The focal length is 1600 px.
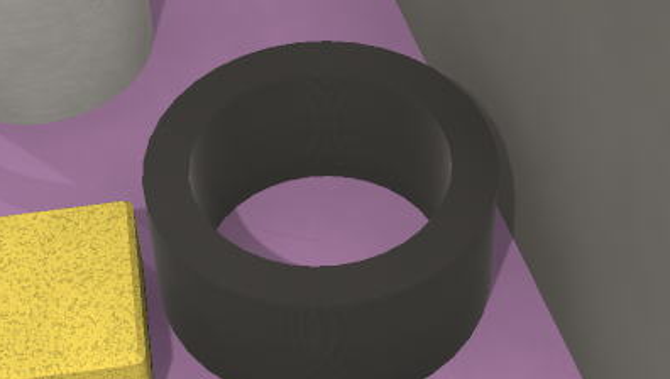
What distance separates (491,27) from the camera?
47.5 cm

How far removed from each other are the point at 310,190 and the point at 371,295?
9.5 centimetres

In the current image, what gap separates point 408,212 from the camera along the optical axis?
1.685ft

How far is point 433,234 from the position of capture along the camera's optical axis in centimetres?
44.5

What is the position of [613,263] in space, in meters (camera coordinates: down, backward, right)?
(0.019, -0.420, 0.072)

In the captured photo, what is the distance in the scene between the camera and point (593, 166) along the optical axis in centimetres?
41.8

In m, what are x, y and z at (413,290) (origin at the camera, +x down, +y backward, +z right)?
(0.027, -0.436, 0.021)

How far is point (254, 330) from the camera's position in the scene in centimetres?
44.4

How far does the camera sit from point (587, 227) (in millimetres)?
433

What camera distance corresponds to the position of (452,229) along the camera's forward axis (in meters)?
0.45

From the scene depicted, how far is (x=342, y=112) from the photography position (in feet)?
1.65

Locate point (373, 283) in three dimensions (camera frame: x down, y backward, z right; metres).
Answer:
(0.025, -0.434, 0.010)

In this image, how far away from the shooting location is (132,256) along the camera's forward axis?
46.6 cm
